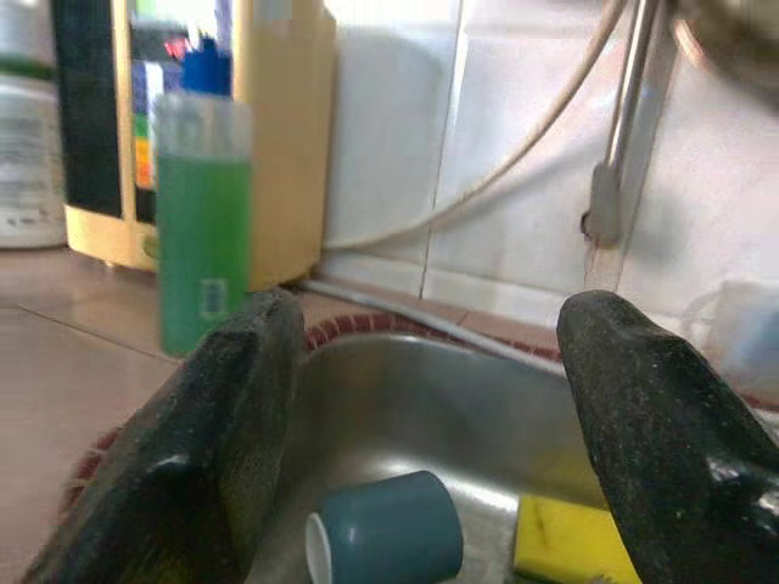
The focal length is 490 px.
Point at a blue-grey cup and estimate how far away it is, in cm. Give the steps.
Position in the image: (387, 527)
Edges: (306, 527), (460, 527)
Apparent size = 460 - 306 = 154 px
Actual size: about 10.4 cm
Distance = focal length * actual size / apparent size = 490 * 10.4 / 154 = 33.1 cm
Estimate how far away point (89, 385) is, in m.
0.282
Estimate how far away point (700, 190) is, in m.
0.414
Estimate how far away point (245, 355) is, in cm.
7.1
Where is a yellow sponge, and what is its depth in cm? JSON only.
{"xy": [571, 535], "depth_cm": 38.3}
